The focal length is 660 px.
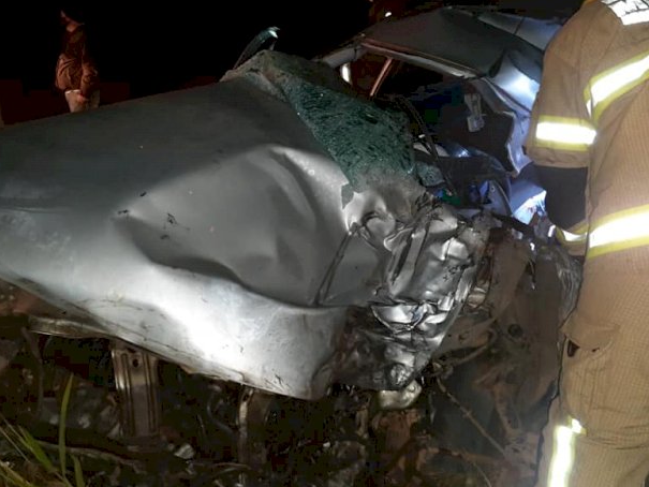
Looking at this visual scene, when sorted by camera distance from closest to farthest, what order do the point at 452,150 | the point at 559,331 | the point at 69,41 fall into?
1. the point at 559,331
2. the point at 452,150
3. the point at 69,41

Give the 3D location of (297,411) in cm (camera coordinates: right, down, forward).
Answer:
(-8, 49, 195)

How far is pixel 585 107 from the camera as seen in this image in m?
1.67

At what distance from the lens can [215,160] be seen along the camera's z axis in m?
1.65

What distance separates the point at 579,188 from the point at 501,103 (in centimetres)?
80

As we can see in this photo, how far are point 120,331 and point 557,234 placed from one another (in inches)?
54.9

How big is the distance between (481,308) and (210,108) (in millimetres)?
948

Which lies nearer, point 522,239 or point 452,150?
point 522,239

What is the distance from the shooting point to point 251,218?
5.32 ft

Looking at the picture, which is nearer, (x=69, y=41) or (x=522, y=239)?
(x=522, y=239)

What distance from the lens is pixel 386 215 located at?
173cm

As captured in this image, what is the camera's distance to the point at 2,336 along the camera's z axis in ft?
6.42

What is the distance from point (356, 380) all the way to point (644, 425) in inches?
28.5

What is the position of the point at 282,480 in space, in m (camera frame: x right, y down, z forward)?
(-0.12, 0.67, 1.90)

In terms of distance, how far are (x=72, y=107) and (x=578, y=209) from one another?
6028 mm

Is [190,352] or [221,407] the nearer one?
[190,352]

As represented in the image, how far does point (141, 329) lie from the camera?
150 centimetres

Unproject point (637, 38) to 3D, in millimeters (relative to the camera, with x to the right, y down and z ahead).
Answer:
(738, -484, 1528)

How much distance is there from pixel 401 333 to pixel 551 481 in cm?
54

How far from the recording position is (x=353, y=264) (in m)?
1.72

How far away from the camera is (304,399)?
1.76 m

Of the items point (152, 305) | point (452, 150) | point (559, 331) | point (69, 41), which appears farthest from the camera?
point (69, 41)

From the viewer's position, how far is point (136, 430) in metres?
1.94
